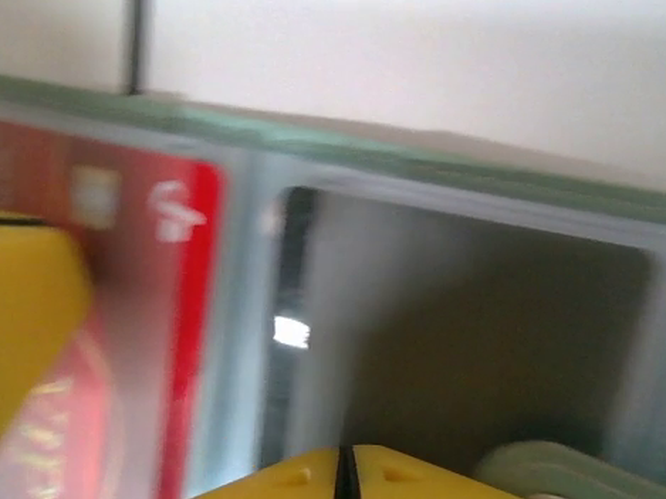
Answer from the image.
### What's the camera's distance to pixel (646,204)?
3.2 inches.

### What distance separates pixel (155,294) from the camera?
4.2 inches.

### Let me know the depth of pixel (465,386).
3.5 inches.

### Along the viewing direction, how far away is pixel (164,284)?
4.2 inches.

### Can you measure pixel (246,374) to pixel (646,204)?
2.8 inches.

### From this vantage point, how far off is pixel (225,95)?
4.0 inches.

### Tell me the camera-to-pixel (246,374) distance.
4.1 inches.

